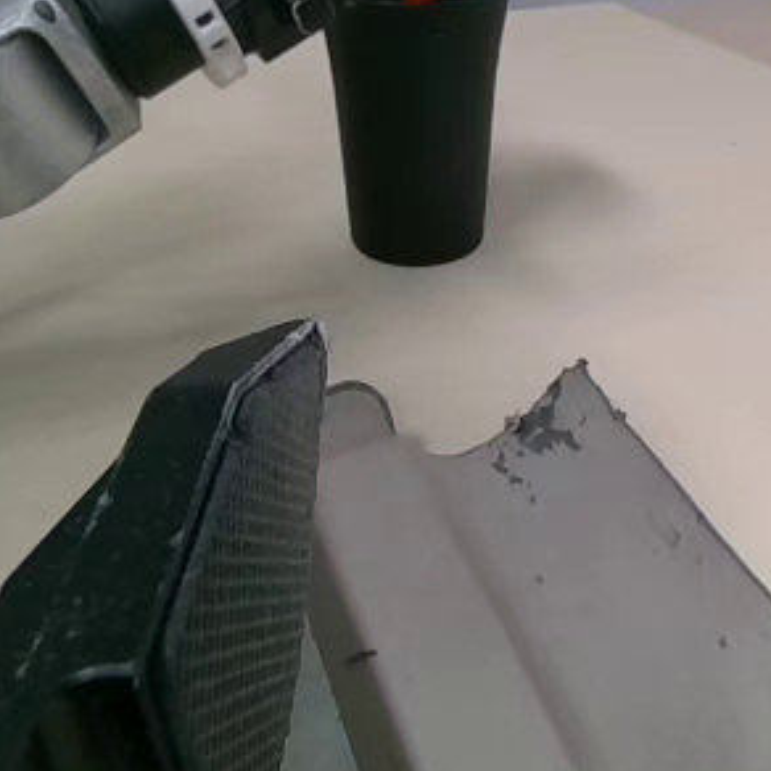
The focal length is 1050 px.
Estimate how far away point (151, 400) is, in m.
0.079
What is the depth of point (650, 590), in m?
0.259
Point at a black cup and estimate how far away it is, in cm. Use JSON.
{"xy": [426, 209], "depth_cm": 43.1}
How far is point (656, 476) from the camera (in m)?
0.292
